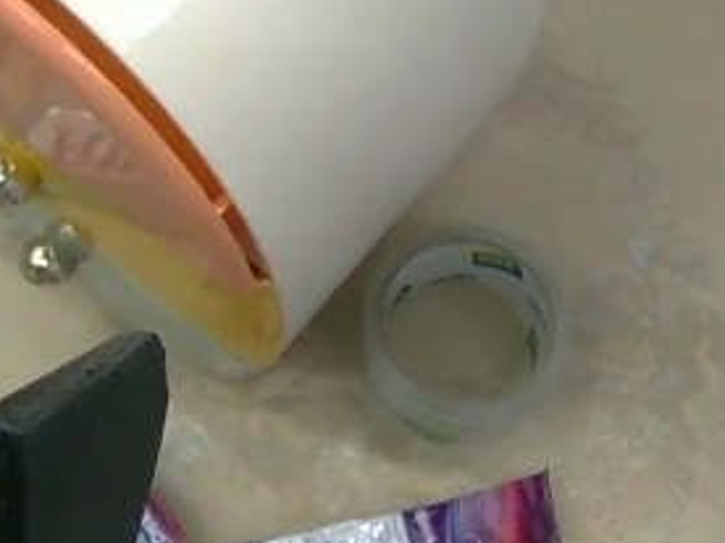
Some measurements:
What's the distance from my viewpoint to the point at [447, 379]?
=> 507 mm
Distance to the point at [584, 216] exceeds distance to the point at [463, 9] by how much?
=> 194 mm
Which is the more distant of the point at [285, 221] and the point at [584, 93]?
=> the point at [584, 93]
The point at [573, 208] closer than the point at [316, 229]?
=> no
